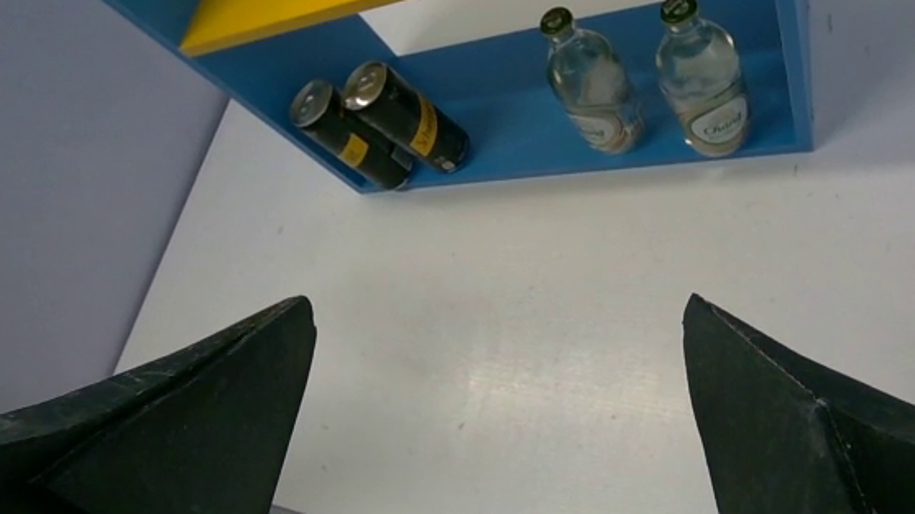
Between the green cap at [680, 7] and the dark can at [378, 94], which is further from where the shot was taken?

the dark can

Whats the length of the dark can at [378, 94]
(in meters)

0.148 m

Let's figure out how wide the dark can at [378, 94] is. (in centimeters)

5.3 cm

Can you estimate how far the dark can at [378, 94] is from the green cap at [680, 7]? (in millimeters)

287 mm

